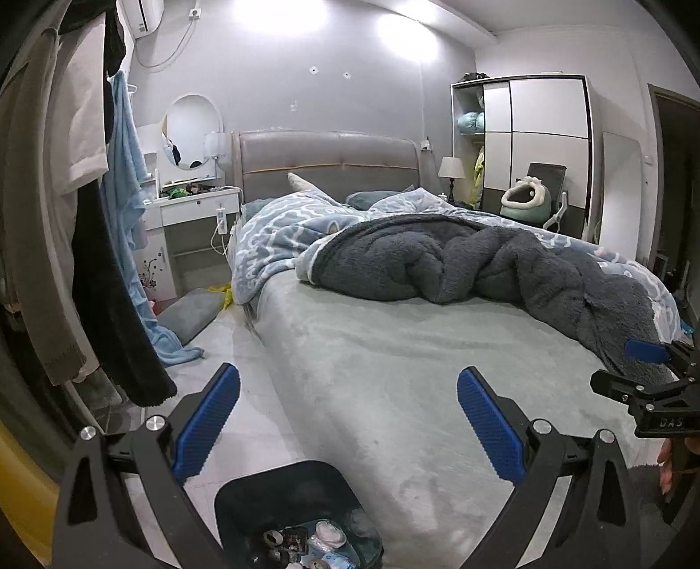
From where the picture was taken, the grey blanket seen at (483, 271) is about 0.556 metres away.
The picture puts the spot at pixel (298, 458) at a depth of 0.649 metres.
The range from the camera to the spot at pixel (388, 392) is 0.340 metres.
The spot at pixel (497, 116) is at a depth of 1.917 metres.
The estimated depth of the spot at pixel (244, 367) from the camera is 1.013 metres.
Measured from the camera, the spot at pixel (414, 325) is 0.487 metres away.
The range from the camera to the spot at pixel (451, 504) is 0.186 metres.
